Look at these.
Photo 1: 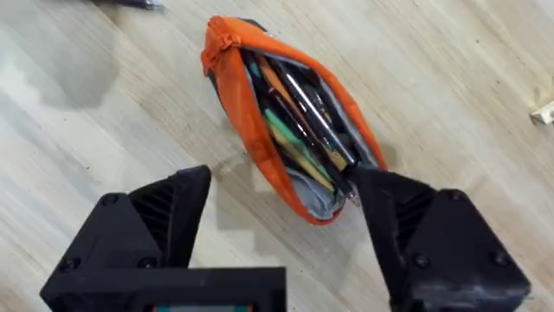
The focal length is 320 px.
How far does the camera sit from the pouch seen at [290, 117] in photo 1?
The pouch seen at [290, 117] in photo 1 appears at a camera distance of 322mm.
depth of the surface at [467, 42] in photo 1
In camera coordinates, the surface at [467, 42] in photo 1 has a depth of 371mm.
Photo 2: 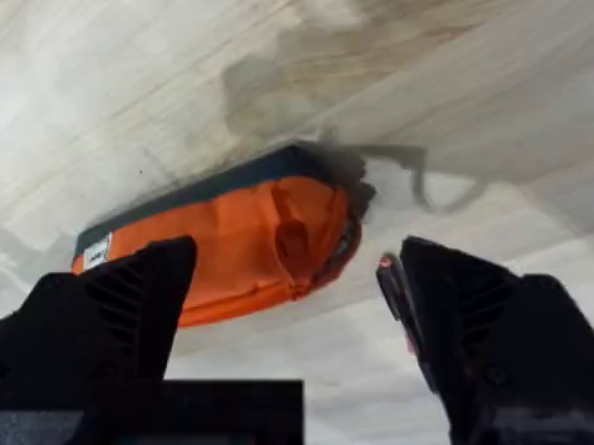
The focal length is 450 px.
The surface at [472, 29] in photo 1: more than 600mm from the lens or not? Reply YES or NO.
NO
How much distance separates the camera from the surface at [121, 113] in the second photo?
The surface at [121, 113] in the second photo is at a depth of 283mm.
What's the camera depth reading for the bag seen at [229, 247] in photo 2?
The z-distance from the camera to the bag seen at [229, 247] in photo 2 is 239mm.
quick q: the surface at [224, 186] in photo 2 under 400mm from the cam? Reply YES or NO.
YES
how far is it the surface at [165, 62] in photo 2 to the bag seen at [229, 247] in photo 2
The estimated distance from the bag seen at [229, 247] in photo 2 to the surface at [165, 62] in photo 2 is 113mm.
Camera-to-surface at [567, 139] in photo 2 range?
Looking through the camera, the surface at [567, 139] in photo 2 is about 229mm away.
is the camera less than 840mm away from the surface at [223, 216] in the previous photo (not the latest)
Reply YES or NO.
YES
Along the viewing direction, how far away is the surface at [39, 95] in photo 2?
The z-distance from the camera to the surface at [39, 95] in photo 2 is 290mm.
